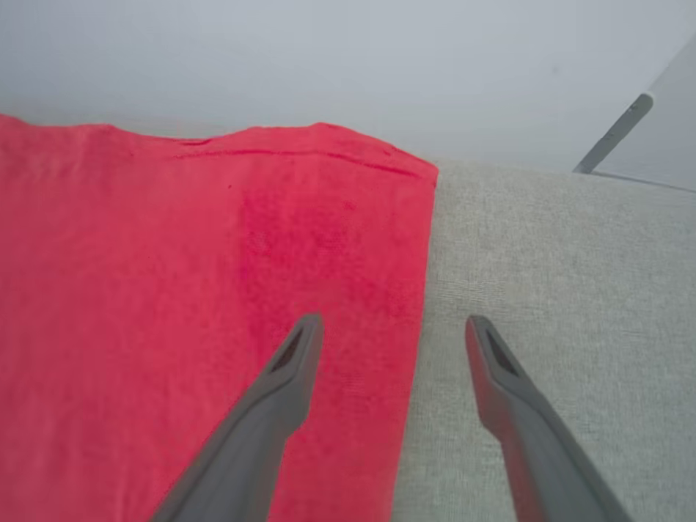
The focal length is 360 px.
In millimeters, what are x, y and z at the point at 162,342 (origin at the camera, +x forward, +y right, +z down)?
(188, -91, 40)

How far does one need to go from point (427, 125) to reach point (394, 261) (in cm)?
27.6

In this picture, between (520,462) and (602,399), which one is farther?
(602,399)

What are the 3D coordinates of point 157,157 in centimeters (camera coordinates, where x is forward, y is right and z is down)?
(23.8, -11.8, -6.4)

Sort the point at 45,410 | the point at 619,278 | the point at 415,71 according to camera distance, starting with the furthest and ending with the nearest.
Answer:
the point at 415,71
the point at 619,278
the point at 45,410

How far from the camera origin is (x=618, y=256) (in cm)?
22.2

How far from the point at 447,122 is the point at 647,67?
0.198m

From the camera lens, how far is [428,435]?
17.7 centimetres

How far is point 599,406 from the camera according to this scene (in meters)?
0.184

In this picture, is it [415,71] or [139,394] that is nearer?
[139,394]

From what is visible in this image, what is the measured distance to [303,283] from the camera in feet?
0.655

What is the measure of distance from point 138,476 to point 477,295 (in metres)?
0.184

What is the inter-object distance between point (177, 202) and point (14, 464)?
143 millimetres

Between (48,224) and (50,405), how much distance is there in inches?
3.92

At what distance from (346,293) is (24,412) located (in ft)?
0.512

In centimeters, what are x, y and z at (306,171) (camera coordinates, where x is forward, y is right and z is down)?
(22.7, -2.5, -5.5)

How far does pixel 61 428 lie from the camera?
171 mm

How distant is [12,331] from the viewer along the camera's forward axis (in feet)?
0.625

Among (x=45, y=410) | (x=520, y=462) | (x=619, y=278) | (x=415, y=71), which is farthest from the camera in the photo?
(x=415, y=71)

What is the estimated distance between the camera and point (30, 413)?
173mm

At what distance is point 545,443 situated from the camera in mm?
63

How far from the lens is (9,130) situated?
0.793 ft

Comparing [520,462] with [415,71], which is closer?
[520,462]
